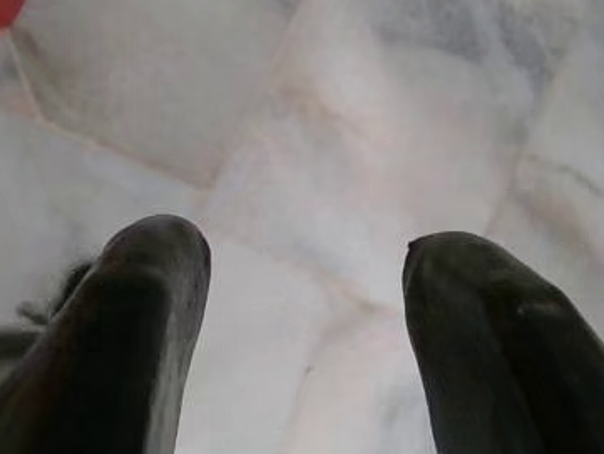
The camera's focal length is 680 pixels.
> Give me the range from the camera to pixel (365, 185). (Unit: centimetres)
68.9
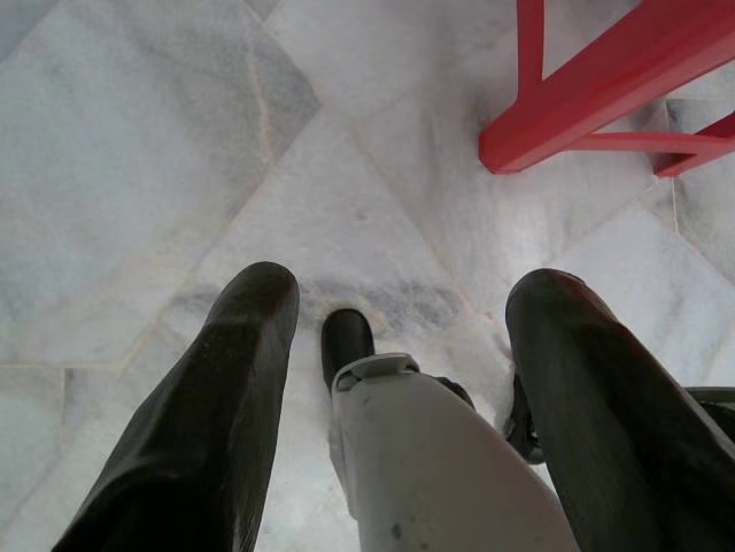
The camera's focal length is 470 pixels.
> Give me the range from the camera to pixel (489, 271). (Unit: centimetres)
68.4
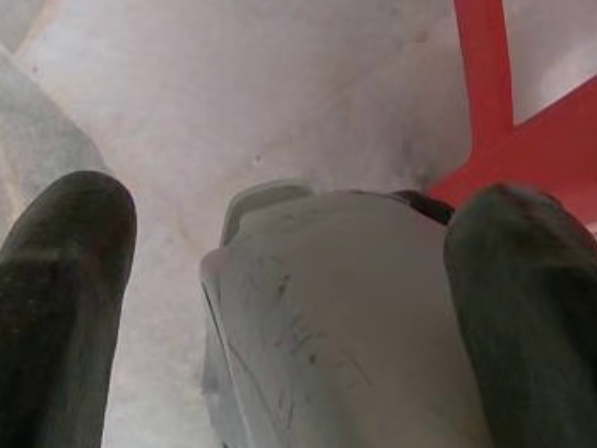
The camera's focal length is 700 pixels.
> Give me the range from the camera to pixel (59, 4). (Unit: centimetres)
53.5
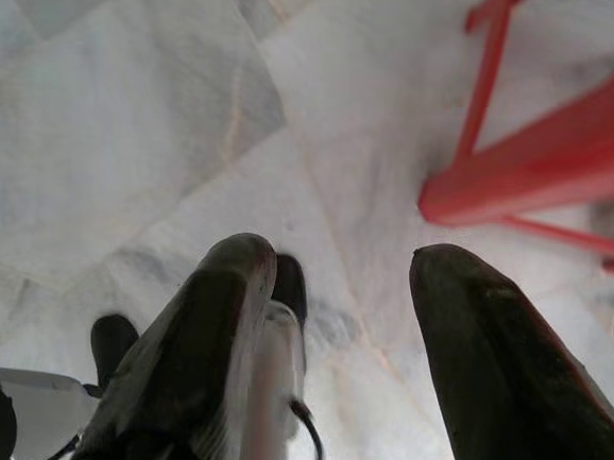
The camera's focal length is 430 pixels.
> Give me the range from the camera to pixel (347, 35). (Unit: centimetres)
65.3
